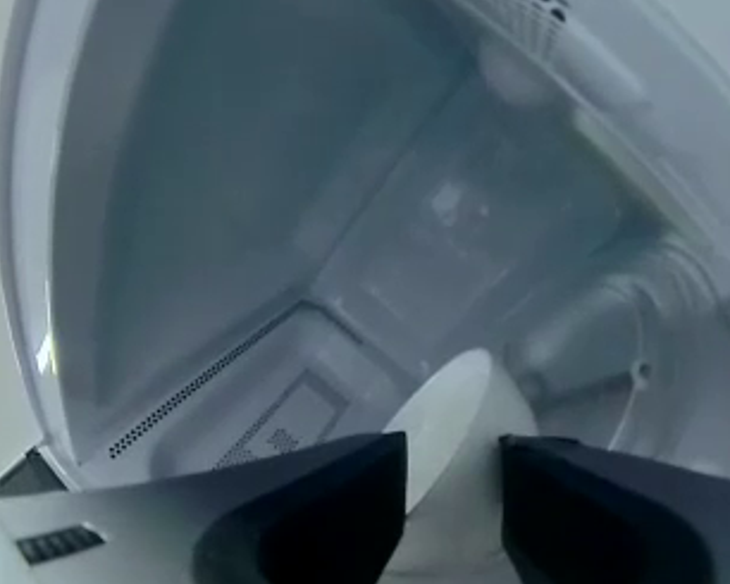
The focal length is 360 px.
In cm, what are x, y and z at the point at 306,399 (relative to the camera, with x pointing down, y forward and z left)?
(9.9, 33.7, 5.6)

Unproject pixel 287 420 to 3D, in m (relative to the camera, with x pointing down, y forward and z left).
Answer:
(0.111, 0.313, 0.069)

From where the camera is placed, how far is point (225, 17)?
2.69 inches

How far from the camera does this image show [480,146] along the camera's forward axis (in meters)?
0.268

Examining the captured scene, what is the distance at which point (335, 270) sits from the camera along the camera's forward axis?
380 mm

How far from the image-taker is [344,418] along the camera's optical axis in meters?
0.344

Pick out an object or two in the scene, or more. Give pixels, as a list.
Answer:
- white bowl (452,413)

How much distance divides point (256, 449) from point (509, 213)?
285 mm

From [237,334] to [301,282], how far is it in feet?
0.284

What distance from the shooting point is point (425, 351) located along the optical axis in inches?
14.86

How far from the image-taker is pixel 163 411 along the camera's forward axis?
23.4 centimetres

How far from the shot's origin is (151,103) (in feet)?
0.242

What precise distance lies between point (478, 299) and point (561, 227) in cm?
10.6

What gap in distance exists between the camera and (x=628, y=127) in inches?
2.26

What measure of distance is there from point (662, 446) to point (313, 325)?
322 mm

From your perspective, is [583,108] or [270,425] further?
[270,425]
